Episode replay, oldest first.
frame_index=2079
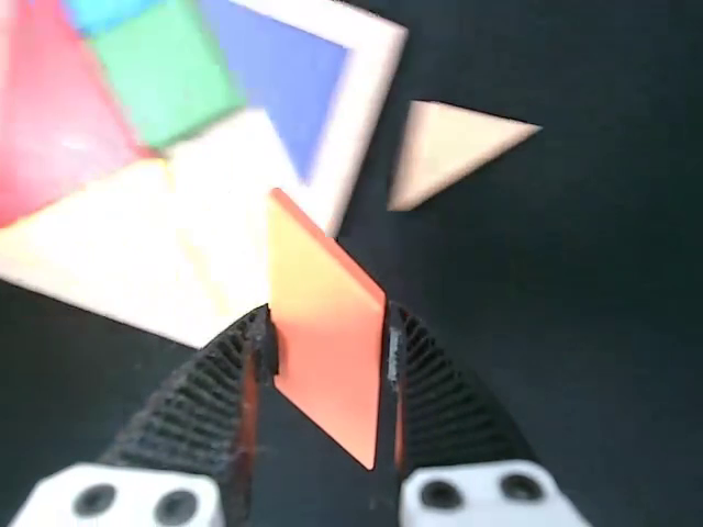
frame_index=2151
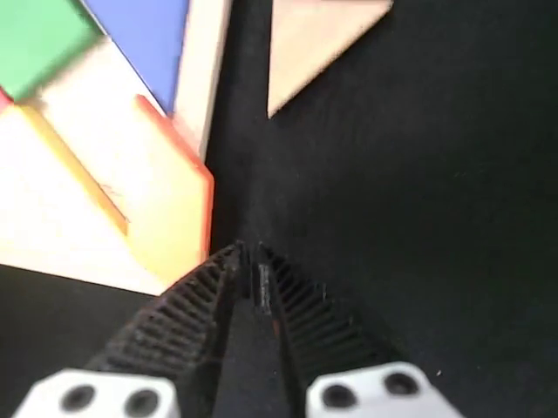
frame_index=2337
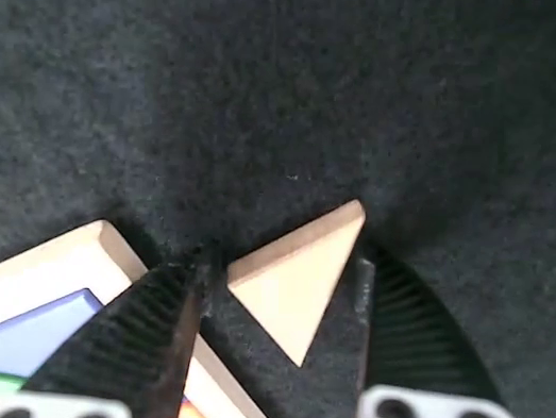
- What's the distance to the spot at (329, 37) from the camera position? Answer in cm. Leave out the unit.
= 8.8
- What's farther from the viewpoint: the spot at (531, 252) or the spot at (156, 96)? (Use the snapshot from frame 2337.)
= spot at (531, 252)
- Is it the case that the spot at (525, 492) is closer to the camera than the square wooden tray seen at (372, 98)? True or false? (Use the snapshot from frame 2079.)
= True
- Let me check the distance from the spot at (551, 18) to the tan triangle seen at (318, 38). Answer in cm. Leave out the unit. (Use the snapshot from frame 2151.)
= 7.3
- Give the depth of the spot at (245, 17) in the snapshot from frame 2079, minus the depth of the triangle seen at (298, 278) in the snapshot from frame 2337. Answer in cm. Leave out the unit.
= 3.9
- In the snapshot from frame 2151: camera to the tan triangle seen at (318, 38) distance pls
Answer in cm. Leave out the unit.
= 12.0
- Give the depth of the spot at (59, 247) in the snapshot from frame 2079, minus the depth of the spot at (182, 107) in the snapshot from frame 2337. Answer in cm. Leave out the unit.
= 7.5
